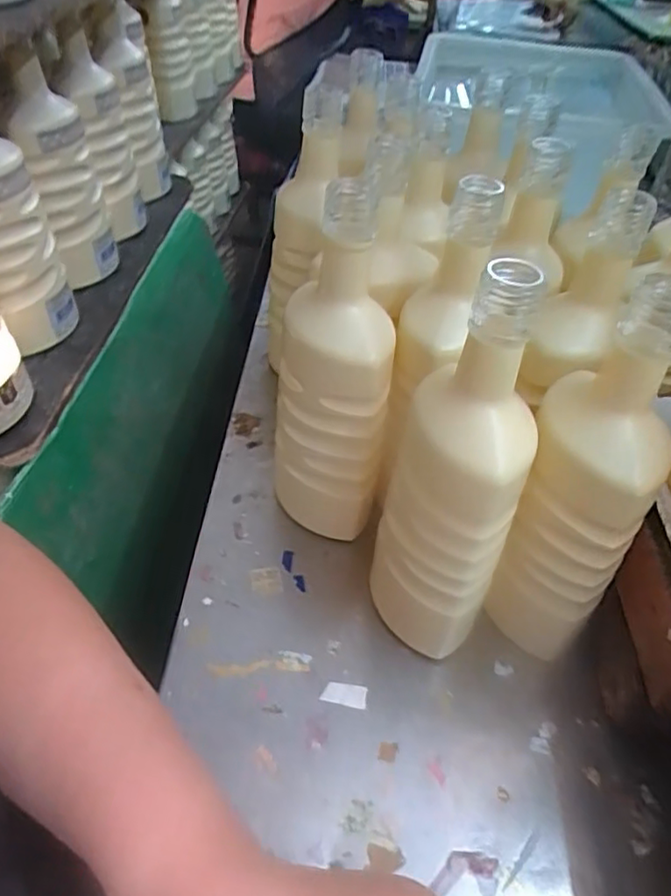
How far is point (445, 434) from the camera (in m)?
0.328
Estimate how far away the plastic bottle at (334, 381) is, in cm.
42.5
